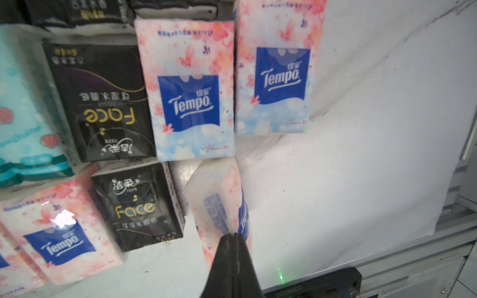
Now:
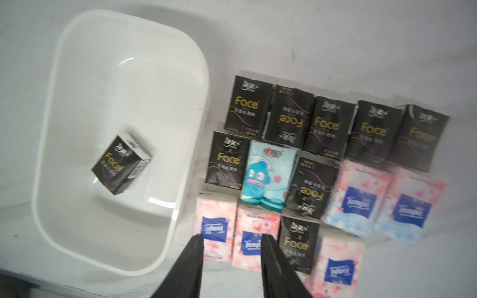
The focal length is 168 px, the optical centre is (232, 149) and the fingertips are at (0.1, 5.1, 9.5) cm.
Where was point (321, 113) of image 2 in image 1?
out of view
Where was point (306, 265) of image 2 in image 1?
[168, 230]
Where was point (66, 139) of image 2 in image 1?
out of view
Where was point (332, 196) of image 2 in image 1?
[149, 106]
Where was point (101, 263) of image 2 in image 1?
out of view
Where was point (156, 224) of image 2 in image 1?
out of view
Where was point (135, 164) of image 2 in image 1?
out of view
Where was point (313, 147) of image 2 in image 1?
[47, 8]
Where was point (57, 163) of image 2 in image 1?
out of view
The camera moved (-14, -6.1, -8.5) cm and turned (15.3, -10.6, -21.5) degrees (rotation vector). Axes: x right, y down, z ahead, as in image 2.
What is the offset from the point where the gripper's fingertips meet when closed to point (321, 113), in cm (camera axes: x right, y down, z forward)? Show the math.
Same point in image 1: out of view, so can't triangulate
Estimated depth ≈ 18.9 cm
Right of the camera ≈ 10.1 cm
Down from the camera ≈ -3.8 cm
From the fingertips = (right, down, depth) - fingertips = (10.1, -3.8, 18.9) - (0.1, 5.1, 9.5) = (10.0, -8.9, 9.4) cm
Between the fingers? no
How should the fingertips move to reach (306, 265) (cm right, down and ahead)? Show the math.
Same point in image 1: (168, 230)
Lens distortion: small
Without the rotation = (168, 230) rotated by (-15.3, 10.6, 21.5) degrees = (159, 257)
Shift in x = 159 - 306 = -147 px
Pixels from centre = 159 - 232 = -73 px
Depth = (focal length × move right - pixels from centre × move ahead) / shift = (168 × (-14) - (-73) × (-8.5)) / (-147) = (-2352 - 620.5) / (-147) = -2972.5 / (-147) = 20.2 cm
Right of the camera ≈ 9.0 cm
Down from the camera ≈ 13.1 cm
From the fingertips = (right, down, depth) - fingertips = (9.0, 13.1, 20.2) - (0.1, 5.1, 9.5) = (8.9, 8.0, 10.7) cm
Between the fingers? no
